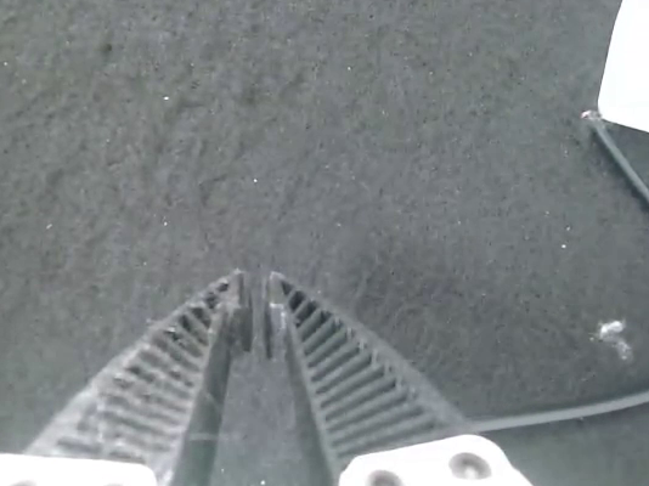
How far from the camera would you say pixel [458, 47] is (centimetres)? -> 17.7cm from the camera.
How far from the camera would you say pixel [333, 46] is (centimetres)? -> 17.7cm from the camera.
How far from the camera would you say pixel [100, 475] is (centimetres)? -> 7.5cm from the camera.
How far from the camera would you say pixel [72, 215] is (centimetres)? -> 16.9cm from the camera.
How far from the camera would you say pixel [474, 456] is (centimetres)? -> 8.3cm from the camera.
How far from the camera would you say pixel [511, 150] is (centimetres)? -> 17.3cm from the camera.
